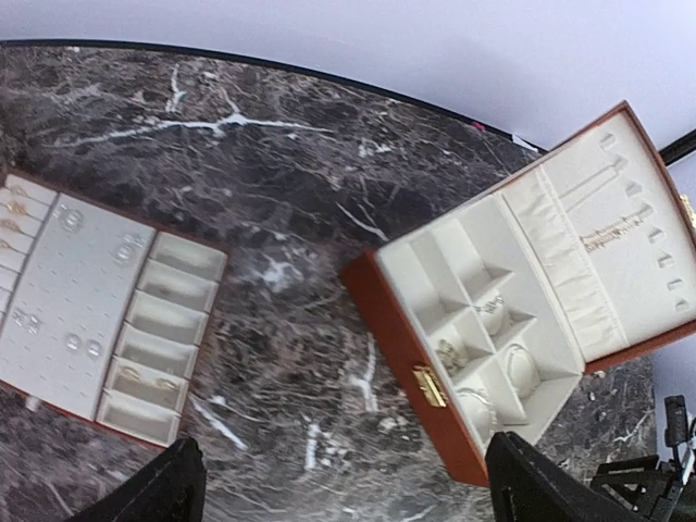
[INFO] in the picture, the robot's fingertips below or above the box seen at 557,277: below
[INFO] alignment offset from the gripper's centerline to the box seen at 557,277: 0.227 meters to the right, 0.069 meters down
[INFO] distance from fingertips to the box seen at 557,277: 0.345 meters
